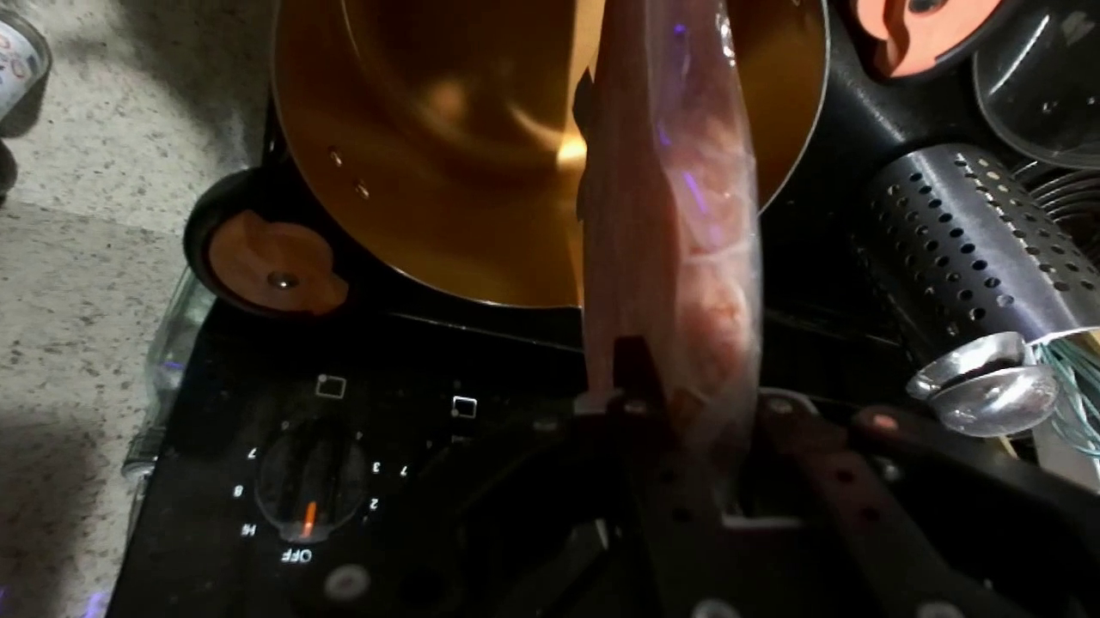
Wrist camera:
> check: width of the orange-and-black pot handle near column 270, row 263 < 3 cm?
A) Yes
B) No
B) No
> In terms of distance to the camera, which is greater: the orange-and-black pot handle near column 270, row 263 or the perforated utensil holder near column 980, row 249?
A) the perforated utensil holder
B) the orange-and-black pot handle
A) the perforated utensil holder
